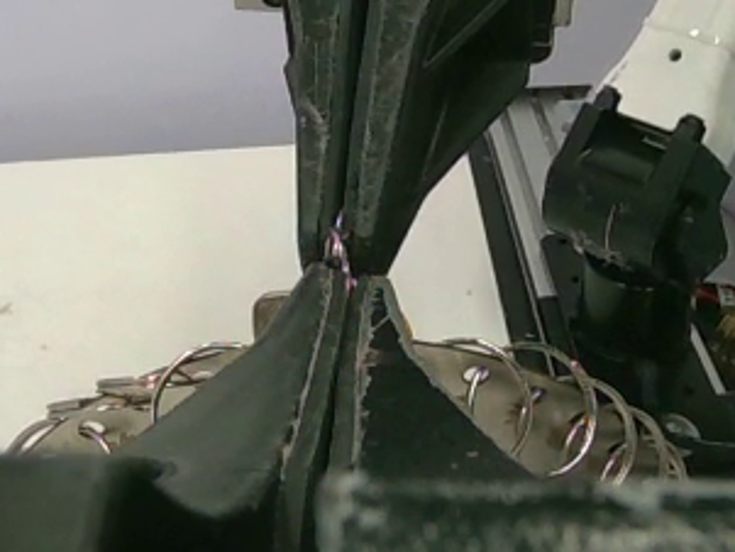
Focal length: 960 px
Pixel 467,445 is how far from the camera? Reply in plain English. It's 84mm away.
please estimate depth for pixel 548,47
Reply in plain English. Roughly 213mm from the viewpoint.
How long would a straight line from pixel 335,225 to pixel 621,501 be? Reply in plain English. Just about 134mm.
